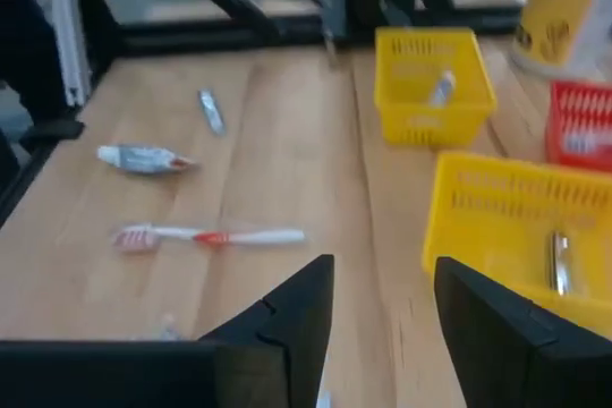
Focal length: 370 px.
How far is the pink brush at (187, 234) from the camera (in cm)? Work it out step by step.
Physical span ≈ 15.5 cm
Endpoints: (113, 238), (293, 230)
Span in the image = √((293 − 113)² + (238 − 230)²) = 180 px
Distance = focal length × physical span / span in the image = 370 × 15.5 / 180 = 31.9 cm
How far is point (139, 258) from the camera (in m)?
0.304
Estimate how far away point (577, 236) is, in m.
0.304
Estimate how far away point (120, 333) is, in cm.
26.3
